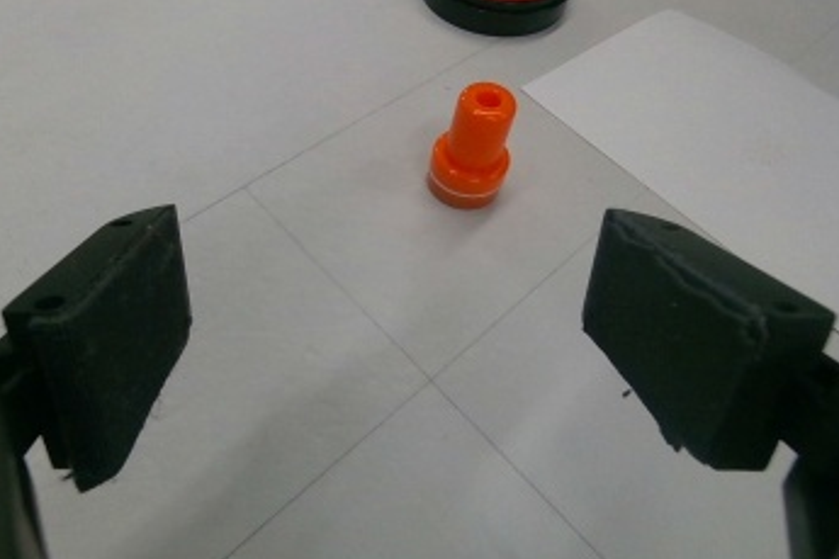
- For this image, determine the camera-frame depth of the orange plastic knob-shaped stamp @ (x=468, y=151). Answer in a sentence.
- As far as I can tell, the orange plastic knob-shaped stamp @ (x=468, y=151) is 16.5 centimeters from the camera.
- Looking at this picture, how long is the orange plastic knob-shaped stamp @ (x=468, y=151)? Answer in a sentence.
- Measured end to end, the orange plastic knob-shaped stamp @ (x=468, y=151) is approximately 3.9 centimeters.
